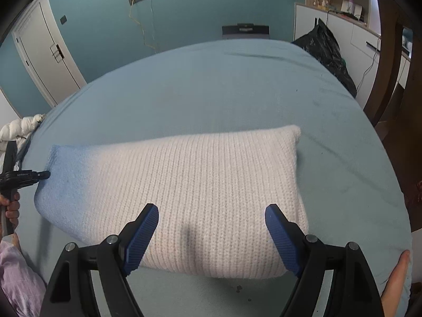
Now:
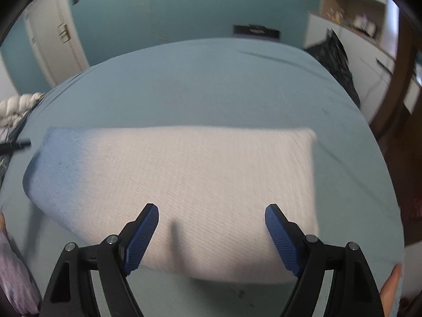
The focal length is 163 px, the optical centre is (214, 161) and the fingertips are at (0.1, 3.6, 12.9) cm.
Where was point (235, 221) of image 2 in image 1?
[222, 223]
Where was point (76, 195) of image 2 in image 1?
[83, 208]
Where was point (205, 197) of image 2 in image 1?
[193, 202]
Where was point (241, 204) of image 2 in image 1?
[227, 206]
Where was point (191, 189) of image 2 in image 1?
[181, 195]
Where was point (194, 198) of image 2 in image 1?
[184, 204]
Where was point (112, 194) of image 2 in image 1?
[114, 205]
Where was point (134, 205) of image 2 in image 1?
[133, 213]
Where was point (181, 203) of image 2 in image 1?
[173, 209]
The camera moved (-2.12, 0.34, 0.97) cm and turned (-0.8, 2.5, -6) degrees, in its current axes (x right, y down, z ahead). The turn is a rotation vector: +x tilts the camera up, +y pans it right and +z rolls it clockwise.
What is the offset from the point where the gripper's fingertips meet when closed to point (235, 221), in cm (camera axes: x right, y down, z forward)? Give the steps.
Match in image 1: (222, 223)
Lens distortion: small
With the camera's turn undone = (222, 223) rotated by (0.8, -2.5, 6) degrees = (209, 221)
Parallax in x = 209 − 235 = -26 px
Pixels from centre = 209 − 214 = -5 px
Depth = (focal length × move right − pixels from centre × move ahead) ÷ parallax = (163 × (-2.12) − (-5) × 0.97) ÷ (-26) = (-345.56 − (-4.85)) ÷ (-26) = -340.71 ÷ (-26) = 13.1 cm
Right of the camera ≈ 1.8 cm
Down from the camera ≈ 5.1 cm
Offset = (right, down, depth) − fingertips = (1.8, 5.1, 13.1) − (0.1, 3.6, 12.9) = (1.7, 1.5, 0.2) cm
Would the fingertips close on that exact spot? maybe
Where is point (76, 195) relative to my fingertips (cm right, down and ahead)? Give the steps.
Match in image 1: (83, 208)
Lens distortion: too large to triangulate
Estimated depth ≈ 15.8 cm
Right of the camera ≈ -18.8 cm
Down from the camera ≈ 4.6 cm
Offset = (right, down, depth) − fingertips = (-18.8, 4.6, 15.8) − (0.1, 3.6, 12.9) = (-18.9, 1.0, 2.9) cm
Would the fingertips close on that exact spot? no
